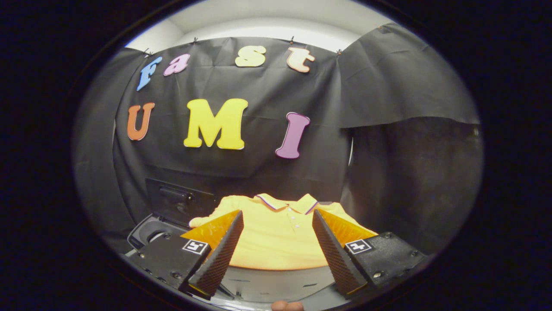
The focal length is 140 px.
How far do you reckon point [278, 88] is from the yellow polo shirt near [276, 242], in centimeters?
about 83.2 centimetres
Which is nearest the camera out of the yellow polo shirt near [276, 242] and point [278, 88]?
the yellow polo shirt near [276, 242]
which one closer to camera, point [324, 155] or point [387, 144]?
point [387, 144]
please estimate depth for point [278, 98]
In centimeters, please.
about 74.7 centimetres
Tell me how far into the scene point [342, 122] sits, measured from the camera. In centimeters, please.
about 74.9 centimetres
Estimate depth: point [180, 229]. In centimeters, please.
about 38.8 centimetres
Please verify whether the lens is less than 200 centimetres from point [327, 175]. (Y/N)
Y
